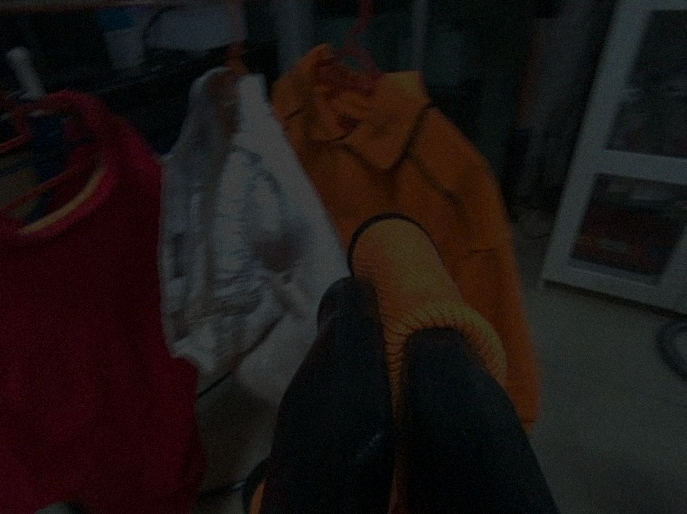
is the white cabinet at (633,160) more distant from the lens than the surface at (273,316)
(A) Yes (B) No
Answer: A
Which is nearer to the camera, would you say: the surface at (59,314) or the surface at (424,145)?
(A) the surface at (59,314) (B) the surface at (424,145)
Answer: B
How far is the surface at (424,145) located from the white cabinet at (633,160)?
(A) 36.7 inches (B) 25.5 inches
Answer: A
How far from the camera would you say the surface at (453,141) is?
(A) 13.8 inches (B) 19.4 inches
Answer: A
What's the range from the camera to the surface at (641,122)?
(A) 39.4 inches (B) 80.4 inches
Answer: A
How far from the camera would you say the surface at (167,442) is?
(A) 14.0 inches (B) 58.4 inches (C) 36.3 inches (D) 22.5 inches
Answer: D
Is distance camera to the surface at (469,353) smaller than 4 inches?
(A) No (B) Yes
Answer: B
